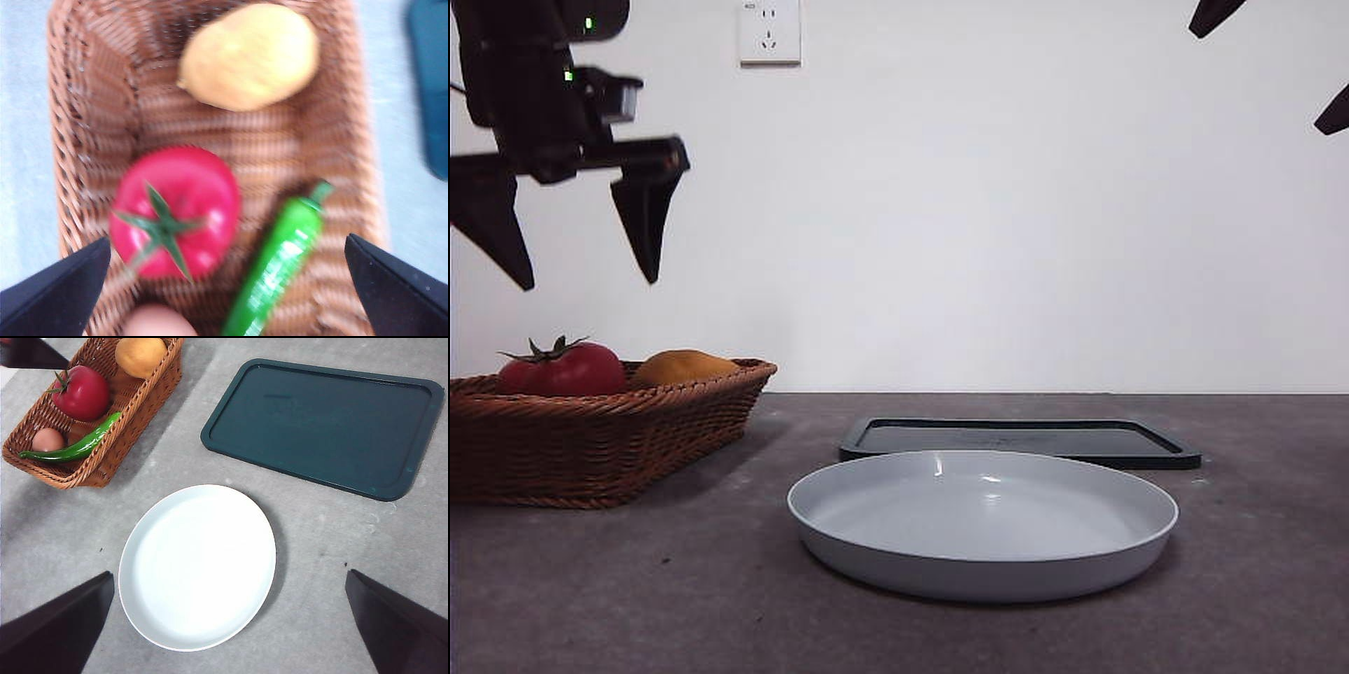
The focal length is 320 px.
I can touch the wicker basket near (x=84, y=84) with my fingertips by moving 3.8 in to the left, 1.9 in up and 4.3 in forward.
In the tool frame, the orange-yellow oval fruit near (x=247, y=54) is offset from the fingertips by 0.4 in to the right, 2.7 in up and 3.9 in forward.
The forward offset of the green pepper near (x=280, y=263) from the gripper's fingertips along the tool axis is 3.0 in.
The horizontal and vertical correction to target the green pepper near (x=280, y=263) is 1.3 in to the right and 2.6 in down.
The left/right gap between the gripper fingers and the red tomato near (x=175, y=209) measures 1.2 in to the left.
